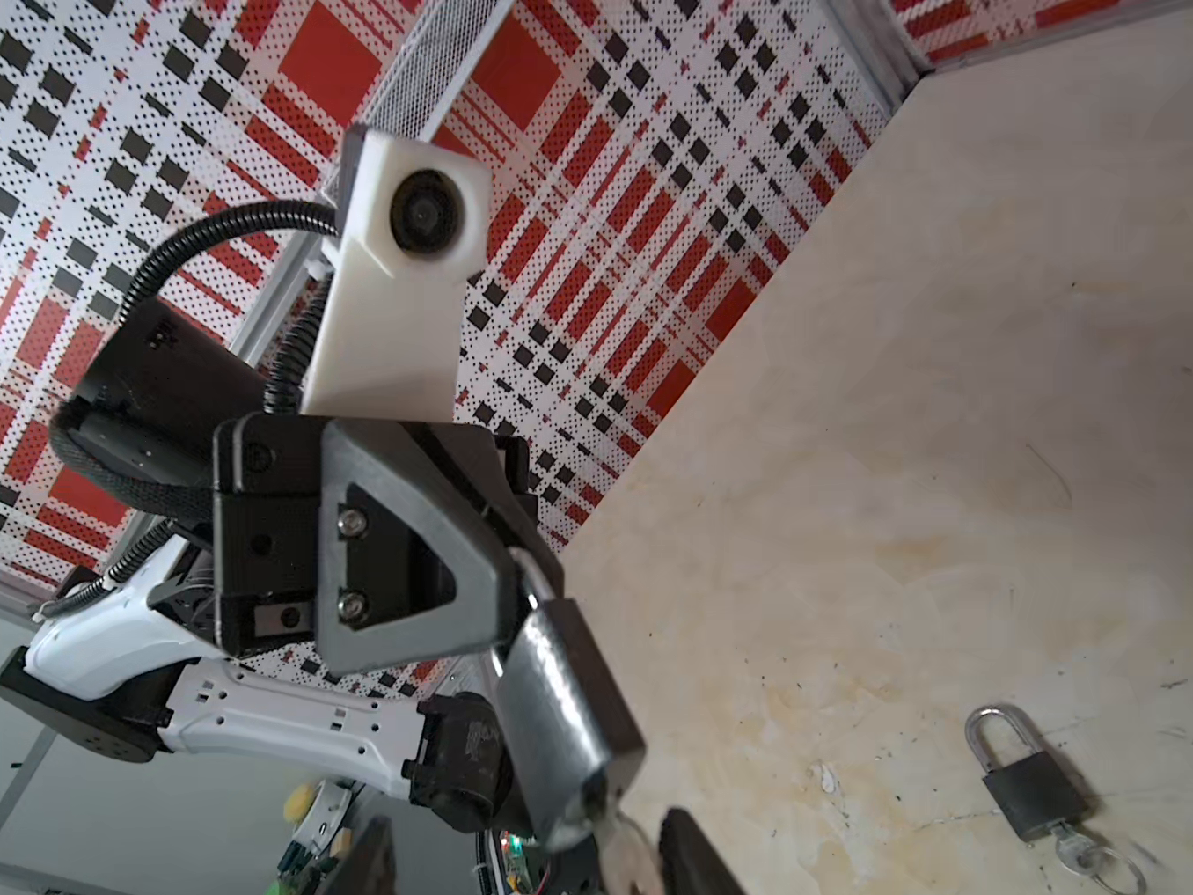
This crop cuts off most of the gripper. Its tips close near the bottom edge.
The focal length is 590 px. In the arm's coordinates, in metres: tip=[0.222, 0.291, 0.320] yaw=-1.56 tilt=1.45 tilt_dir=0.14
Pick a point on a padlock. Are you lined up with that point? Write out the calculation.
Padlock: at (1033, 789)
Going straight down, the gripper lands: below the picture
Gap right in the picture ≈ 0.041 m
Gap up in the picture ≈ 0.104 m
Picture right, in the arm's axes = (cos(yaw), sin(yaw)) = (cos(-1.56), sin(-1.56)) = (0.011, -1.000)
Picture up, in the arm's axes = (-sin(yaw), cos(yaw)) = (1.000, 0.011)
Move = gap right × picture right + gap up × picture up = 0.041 × (0.011, -1.000) + 0.104 × (1.000, 0.011) = (0.104, -0.040) m
Goal = tip + move = (0.222, 0.291) + (0.104, -0.040) = (0.326, 0.251) m
Distance to move = √(0.104² + (-0.040)²) = 0.111 m
Lined up (within 0.02 m)? 0.111 ≥ 0.02, so no
